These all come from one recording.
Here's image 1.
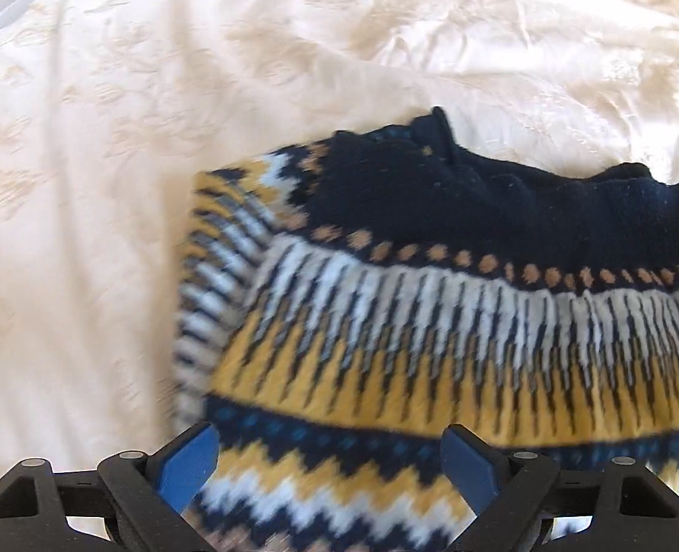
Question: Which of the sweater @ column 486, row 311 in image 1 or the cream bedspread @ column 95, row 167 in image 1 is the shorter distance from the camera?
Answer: The sweater

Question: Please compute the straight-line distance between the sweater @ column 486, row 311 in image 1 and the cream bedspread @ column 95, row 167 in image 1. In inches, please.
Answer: 10.4 in

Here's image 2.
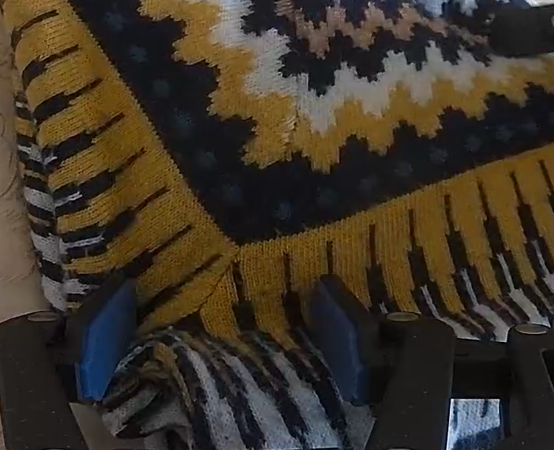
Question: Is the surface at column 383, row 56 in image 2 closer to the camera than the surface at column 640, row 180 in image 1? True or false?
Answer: True

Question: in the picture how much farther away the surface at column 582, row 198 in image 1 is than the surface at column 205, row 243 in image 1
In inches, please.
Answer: 2.0 in

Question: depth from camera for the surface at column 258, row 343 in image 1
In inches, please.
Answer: 8.0 in

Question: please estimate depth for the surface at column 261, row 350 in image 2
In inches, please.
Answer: 5.4 in

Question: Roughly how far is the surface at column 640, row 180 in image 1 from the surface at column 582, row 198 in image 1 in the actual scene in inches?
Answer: 2.2 in

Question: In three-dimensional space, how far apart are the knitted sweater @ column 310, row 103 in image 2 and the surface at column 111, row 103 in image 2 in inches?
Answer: 2.2 in

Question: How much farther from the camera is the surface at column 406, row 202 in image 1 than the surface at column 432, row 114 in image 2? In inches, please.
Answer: 3.0 in

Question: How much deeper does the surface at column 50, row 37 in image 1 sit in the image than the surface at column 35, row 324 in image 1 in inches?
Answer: 5.8 in

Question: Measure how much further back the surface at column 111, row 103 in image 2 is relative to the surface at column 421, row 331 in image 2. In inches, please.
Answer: 2.1 in

